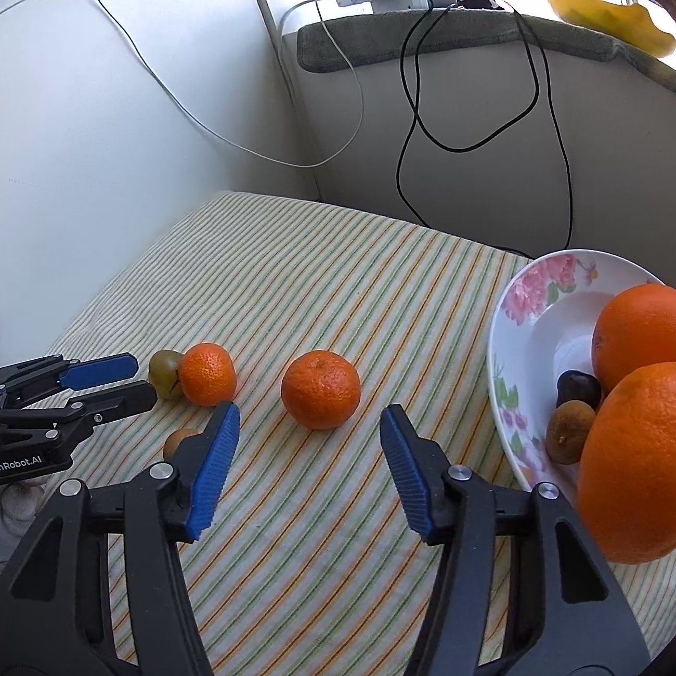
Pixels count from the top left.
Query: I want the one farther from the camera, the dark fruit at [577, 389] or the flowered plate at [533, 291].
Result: That would be the flowered plate.
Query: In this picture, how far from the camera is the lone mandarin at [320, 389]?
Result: 5.6 inches.
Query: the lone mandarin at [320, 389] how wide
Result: Looks like 1.5 inches.
